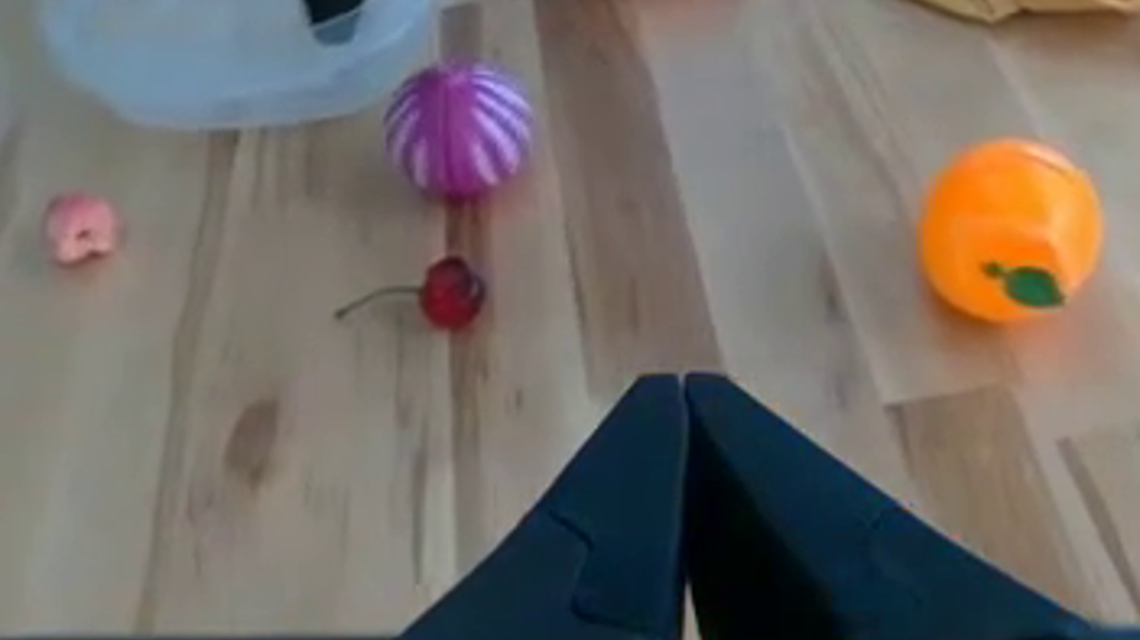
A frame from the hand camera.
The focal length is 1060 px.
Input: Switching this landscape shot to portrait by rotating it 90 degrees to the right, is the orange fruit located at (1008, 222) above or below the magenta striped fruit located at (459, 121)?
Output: Below.
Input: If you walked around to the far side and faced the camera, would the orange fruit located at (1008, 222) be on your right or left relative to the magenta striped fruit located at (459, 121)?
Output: Left.
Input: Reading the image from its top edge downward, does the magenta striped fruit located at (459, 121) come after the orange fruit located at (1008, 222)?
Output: No.
